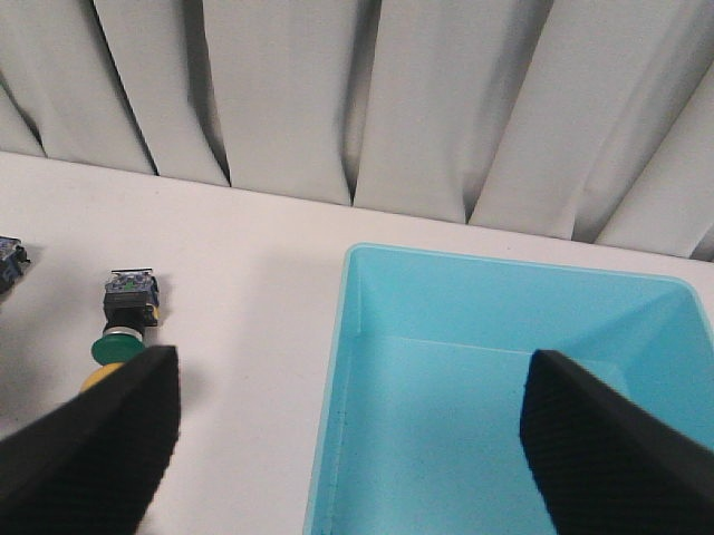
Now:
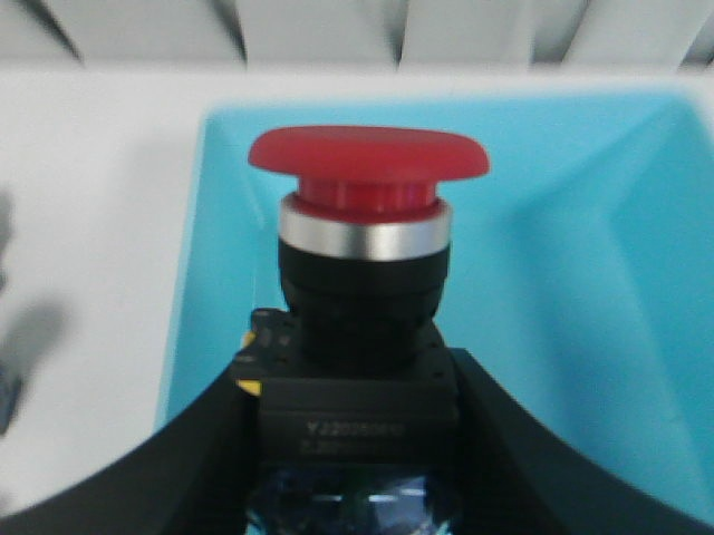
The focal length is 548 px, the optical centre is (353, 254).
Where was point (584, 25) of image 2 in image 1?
[615, 218]
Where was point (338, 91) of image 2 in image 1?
[421, 239]
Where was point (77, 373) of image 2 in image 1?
[211, 427]
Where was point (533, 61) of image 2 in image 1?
[573, 238]
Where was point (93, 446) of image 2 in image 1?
[219, 486]
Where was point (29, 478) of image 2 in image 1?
[168, 504]
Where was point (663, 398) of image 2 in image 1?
hidden
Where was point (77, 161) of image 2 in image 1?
[222, 264]
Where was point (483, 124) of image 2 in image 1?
[541, 285]
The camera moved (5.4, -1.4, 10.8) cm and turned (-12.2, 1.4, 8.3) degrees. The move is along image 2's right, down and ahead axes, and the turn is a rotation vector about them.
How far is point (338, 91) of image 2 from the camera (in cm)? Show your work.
In image 1: (421, 239)
Lens distortion: small
Without the rotation = (421, 239) rotated by (12.2, -1.4, -8.3) degrees = (398, 111)
Disparity in x = 398 - 338 = 60 px
Pixels from centre = 398 - 353 = 45 px
Depth = (focal length × move right - pixels from centre × move ahead) / disparity = (548 × 5.4 - 45 × 10.8) / 60 = (2959.2 - 486) / 60 = 2473.2 / 60 = 41.2 cm
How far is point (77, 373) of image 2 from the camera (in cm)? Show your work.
In image 1: (211, 427)
Lens distortion: small
Without the rotation = (211, 427) rotated by (12.2, -1.4, -8.3) degrees = (221, 325)
Disparity in x = 221 - 77 = 144 px
Pixels from centre = 221 - 353 = -132 px
Depth = (focal length × move right - pixels from centre × move ahead) / disparity = (548 × 5.4 - (-132) × 10.8) / 144 = (2959.2 - (-1425.6)) / 144 = 4384.8 / 144 = 30.5 cm
